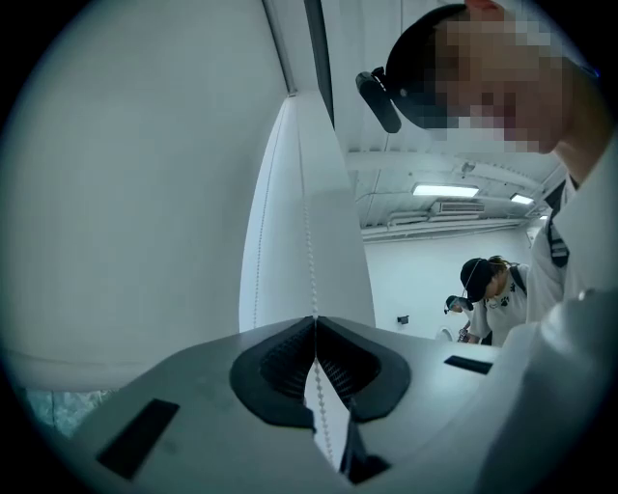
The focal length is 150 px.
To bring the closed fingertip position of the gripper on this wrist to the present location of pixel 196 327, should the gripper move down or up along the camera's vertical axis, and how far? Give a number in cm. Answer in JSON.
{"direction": "down", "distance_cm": 2.9}

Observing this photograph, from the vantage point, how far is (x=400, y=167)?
4.306 ft

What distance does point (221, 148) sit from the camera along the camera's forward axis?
0.561ft

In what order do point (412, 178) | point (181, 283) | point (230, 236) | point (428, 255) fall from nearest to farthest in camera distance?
point (181, 283), point (230, 236), point (412, 178), point (428, 255)

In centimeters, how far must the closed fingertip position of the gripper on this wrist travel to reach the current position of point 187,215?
15.8

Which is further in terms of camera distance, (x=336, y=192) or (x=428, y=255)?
(x=428, y=255)

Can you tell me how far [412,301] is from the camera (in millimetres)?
2094

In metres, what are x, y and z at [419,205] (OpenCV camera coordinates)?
(1.870, -0.712, 2.080)

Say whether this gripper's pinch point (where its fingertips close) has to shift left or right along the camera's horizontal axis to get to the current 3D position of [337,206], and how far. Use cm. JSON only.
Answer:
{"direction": "right", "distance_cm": 4.4}

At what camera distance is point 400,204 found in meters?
2.093

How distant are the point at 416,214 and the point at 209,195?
2.913 metres

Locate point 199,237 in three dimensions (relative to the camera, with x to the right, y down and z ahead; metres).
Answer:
(-0.120, -0.010, 0.138)

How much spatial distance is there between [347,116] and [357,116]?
95 millimetres

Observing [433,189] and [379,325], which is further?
[379,325]

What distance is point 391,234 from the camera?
2.267 m

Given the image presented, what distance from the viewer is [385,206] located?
2184mm

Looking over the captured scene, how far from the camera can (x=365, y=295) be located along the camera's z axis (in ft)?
0.653

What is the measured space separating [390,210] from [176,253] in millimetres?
2707

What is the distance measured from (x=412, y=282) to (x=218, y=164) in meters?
2.937

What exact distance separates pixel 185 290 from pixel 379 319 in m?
2.619

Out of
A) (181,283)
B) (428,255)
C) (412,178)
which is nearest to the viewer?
(181,283)

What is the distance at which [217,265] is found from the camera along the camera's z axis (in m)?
0.166

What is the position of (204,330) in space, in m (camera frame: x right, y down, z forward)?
(-0.115, 0.092, 0.127)

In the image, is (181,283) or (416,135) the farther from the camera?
(416,135)

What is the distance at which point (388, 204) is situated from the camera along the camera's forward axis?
6.928 ft

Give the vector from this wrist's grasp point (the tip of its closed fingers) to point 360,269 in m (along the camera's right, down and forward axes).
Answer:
(0.071, -0.019, 0.104)

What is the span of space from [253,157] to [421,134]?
1.783 m
